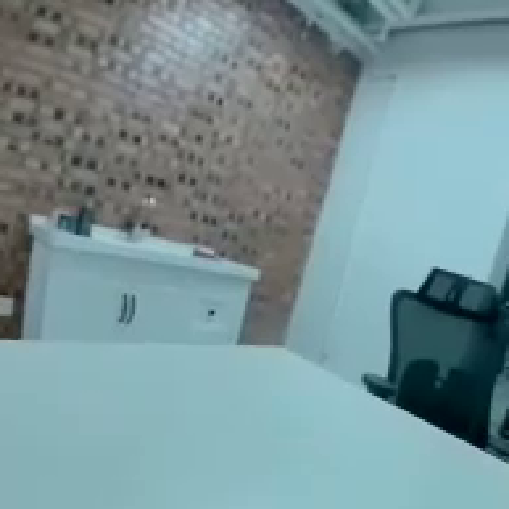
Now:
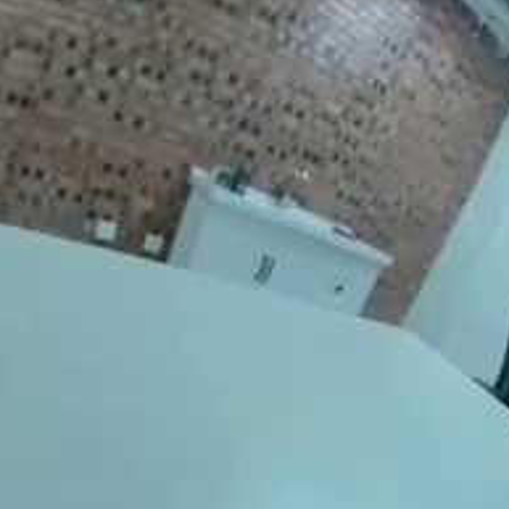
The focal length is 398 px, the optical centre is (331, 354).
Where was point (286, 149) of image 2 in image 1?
[127, 178]
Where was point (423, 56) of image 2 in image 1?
[255, 62]
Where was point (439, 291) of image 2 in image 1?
[315, 294]
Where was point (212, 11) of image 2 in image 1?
[28, 47]
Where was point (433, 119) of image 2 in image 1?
[276, 124]
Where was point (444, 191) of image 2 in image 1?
[300, 193]
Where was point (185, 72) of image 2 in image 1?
[8, 115]
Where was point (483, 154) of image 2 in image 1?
[332, 151]
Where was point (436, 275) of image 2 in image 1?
[309, 279]
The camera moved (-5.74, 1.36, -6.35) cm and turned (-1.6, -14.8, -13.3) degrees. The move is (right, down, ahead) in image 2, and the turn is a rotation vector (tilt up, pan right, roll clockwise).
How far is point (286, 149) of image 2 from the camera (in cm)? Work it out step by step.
In image 1: (127, 178)
Lens distortion: too large to triangulate
Estimated depth ≈ 199.8 cm
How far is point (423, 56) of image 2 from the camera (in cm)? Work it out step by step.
In image 1: (255, 62)
Lens distortion: too large to triangulate
Estimated depth ≈ 203.5 cm
